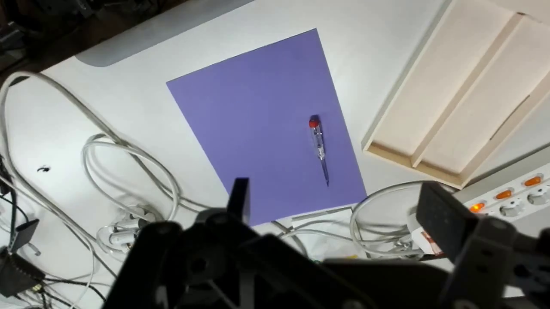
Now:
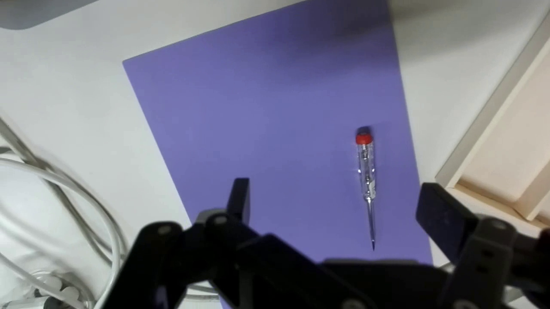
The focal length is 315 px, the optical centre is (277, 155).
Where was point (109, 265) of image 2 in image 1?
[171, 200]
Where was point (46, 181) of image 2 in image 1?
[128, 153]
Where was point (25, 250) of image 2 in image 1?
[120, 192]
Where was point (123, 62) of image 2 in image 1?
[167, 82]
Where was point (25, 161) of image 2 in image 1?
[114, 142]
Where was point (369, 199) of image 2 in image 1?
[321, 157]
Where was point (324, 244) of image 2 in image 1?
[298, 184]
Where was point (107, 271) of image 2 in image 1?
[170, 203]
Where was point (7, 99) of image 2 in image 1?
[100, 107]
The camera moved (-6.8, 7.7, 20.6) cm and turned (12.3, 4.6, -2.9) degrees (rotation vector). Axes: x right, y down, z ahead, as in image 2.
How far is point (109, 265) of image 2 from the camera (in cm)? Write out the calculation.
In image 1: (171, 200)
Lens distortion: small
Without the rotation = (171, 200) rotated by (-12.3, -4.6, 2.9) degrees = (131, 268)
Parallax in x = 131 - 109 = 22 px
Pixels from centre = 131 - 277 = -146 px
Depth = (focal length × move right - pixels from centre × move ahead) / parallax = (315 × (-6.8) - (-146) × 20.6) / 22 = (-2142 - (-3007.6)) / 22 = 865.6 / 22 = 39.3 cm
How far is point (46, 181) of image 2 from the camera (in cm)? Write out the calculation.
In image 1: (128, 153)
Lens distortion: small
Without the rotation = (128, 153) rotated by (-12.3, -4.6, 2.9) degrees = (91, 214)
Parallax in x = 91 - 46 = 45 px
Pixels from centre = 91 - 277 = -186 px
Depth = (focal length × move right - pixels from centre × move ahead) / parallax = (315 × (-6.8) - (-186) × 20.6) / 45 = (-2142 - (-3831.6)) / 45 = 1689.6 / 45 = 37.5 cm
